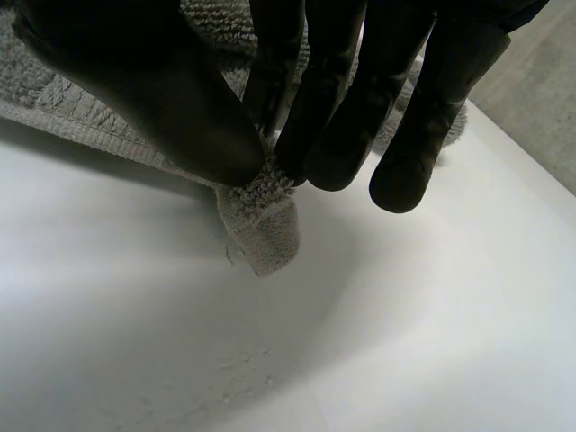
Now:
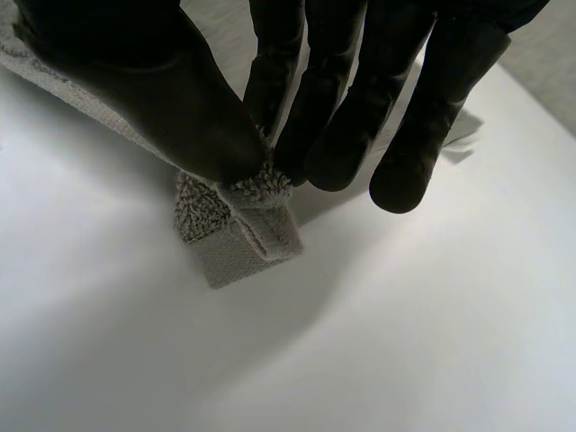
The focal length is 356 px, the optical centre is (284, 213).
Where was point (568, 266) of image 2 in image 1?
out of view
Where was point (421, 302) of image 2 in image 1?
out of view
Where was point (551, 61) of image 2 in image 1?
out of view
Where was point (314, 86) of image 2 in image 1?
moved
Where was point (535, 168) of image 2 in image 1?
out of view
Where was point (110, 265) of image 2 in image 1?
out of view
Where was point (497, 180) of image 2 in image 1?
out of view
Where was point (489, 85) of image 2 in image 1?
out of view
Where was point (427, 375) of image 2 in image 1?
out of view
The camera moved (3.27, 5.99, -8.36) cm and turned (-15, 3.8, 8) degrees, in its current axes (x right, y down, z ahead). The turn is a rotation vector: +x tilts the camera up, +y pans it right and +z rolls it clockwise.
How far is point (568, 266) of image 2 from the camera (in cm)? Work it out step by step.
Match in image 1: out of view, so can't triangulate
Estimated depth ≈ 28.1 cm
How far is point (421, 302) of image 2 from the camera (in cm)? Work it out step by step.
Match in image 1: out of view, so can't triangulate
Estimated depth ≈ 19.3 cm
